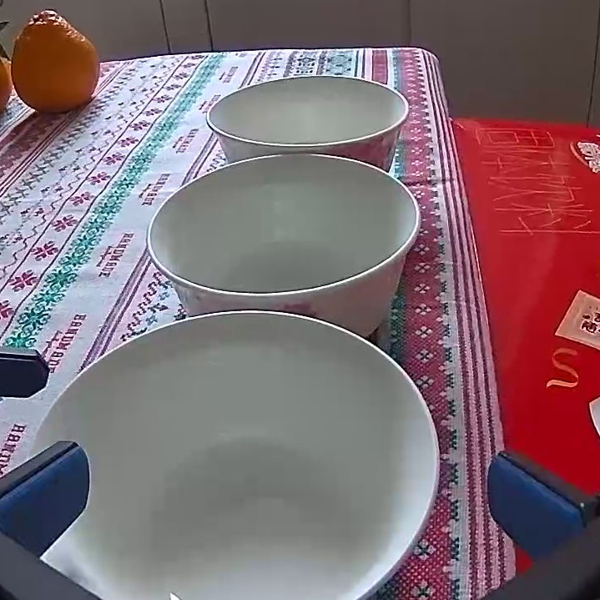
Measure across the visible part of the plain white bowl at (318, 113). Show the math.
Actual size ≈ 11.0 cm
Opposite edges: (207, 116), (403, 124)
Apparent size = sqrt((403 - 207)^2 + (124 - 116)^2) = 196 px
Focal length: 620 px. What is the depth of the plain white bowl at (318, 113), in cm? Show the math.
Depth = focal length * actual size / apparent size = 620 * 11.0 / 196 = 34.8 cm
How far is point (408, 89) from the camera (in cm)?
47.2
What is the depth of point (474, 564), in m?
0.178
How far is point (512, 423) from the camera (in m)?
0.237
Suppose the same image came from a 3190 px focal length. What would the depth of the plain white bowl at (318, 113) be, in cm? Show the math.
Depth = focal length * actual size / apparent size = 3190 * 11.0 / 196 = 179.0 cm
